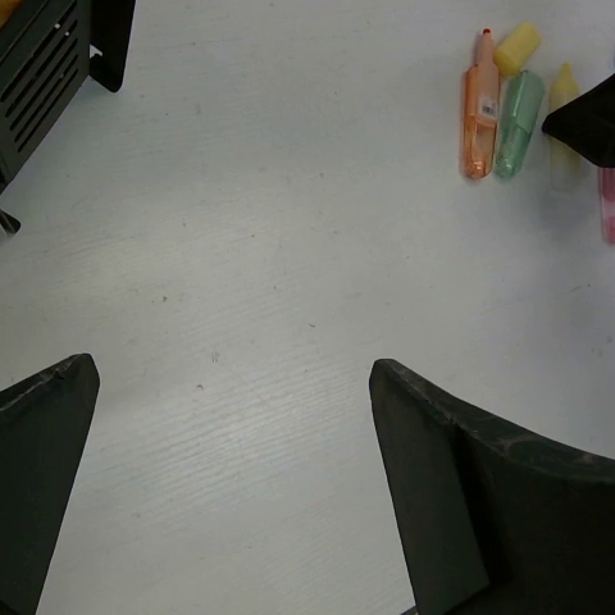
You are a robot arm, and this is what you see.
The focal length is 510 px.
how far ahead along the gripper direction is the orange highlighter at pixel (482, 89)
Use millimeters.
roughly 275 millimeters
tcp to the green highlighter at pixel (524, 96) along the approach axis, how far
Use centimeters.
roughly 28.4 centimeters
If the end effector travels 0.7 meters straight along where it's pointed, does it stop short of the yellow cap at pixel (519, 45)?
no
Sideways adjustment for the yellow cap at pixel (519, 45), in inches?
right 8.1 inches
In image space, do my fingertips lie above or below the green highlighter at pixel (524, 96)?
below
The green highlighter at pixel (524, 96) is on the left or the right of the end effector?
right
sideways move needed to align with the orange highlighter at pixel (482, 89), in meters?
right 0.173 meters
